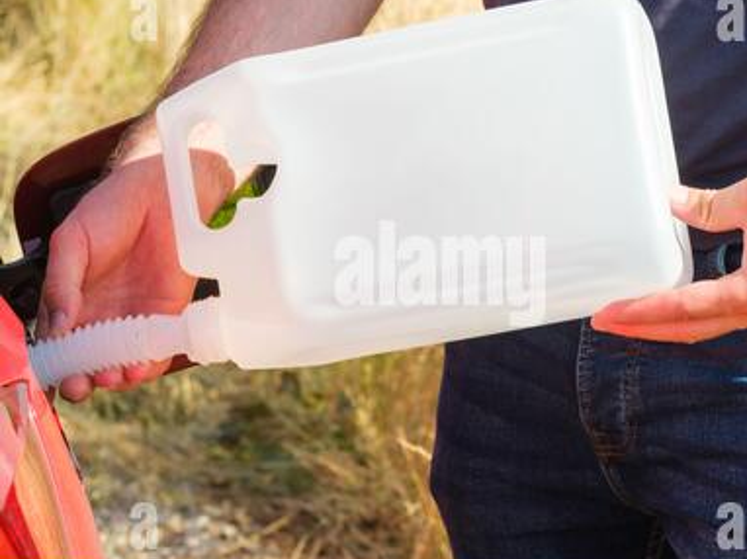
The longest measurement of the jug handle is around 0.10 meters.
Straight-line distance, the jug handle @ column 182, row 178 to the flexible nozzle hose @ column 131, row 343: 0.10 meters.
